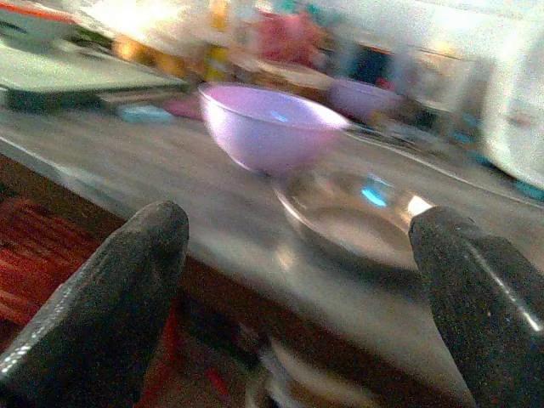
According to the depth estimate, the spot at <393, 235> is 235 mm from the camera.
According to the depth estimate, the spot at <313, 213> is 234 mm from the camera.
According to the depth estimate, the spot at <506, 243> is 71 mm from the camera.
